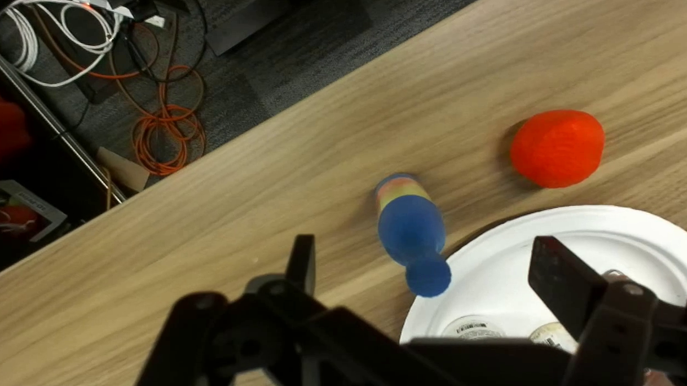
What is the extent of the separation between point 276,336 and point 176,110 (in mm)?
1355

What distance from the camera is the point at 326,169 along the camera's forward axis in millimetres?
254

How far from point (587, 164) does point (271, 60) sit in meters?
1.187

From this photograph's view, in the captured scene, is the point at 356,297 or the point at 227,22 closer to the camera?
the point at 356,297

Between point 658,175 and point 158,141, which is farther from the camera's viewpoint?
point 158,141

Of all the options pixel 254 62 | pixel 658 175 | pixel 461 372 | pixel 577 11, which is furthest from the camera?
pixel 254 62

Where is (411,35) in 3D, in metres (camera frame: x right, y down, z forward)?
(0.208, -0.482, 1.232)

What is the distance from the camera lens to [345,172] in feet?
0.833

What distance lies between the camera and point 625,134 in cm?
24.2

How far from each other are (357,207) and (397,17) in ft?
3.644

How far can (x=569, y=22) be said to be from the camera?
0.226 m

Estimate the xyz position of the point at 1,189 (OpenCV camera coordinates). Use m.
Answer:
(-1.001, -0.010, 1.195)

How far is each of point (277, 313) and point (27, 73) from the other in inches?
63.10

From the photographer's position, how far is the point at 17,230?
3.852 ft

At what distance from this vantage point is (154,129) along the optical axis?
1.340 metres

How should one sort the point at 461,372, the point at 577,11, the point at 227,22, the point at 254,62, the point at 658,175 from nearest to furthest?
the point at 461,372
the point at 577,11
the point at 658,175
the point at 227,22
the point at 254,62

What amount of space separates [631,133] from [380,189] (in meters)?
0.155

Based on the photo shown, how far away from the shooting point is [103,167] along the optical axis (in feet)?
4.398

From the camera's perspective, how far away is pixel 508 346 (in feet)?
0.308

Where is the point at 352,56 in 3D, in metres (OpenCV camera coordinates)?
(0.027, -0.426, 1.256)

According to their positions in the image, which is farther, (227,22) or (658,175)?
(227,22)

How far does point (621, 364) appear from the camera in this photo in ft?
0.259

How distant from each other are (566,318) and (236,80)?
50.96 inches
